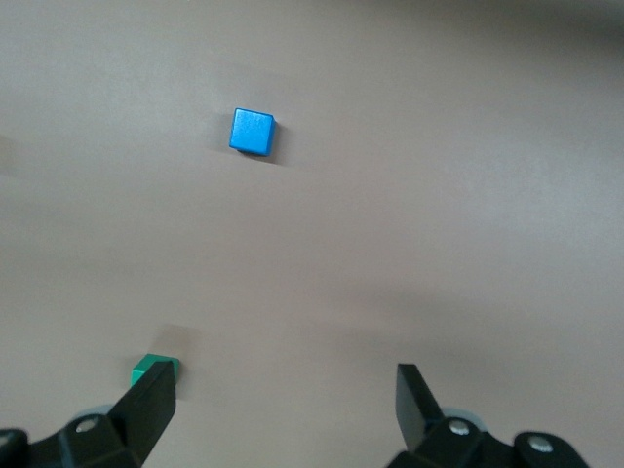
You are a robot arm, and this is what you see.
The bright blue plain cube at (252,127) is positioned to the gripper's left.
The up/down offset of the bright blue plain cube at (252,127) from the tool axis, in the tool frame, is 161 millimetres up.
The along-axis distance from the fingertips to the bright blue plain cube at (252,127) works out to 343 millimetres.
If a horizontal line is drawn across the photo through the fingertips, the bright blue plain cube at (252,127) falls above it.
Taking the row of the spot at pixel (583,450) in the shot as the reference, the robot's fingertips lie above it.
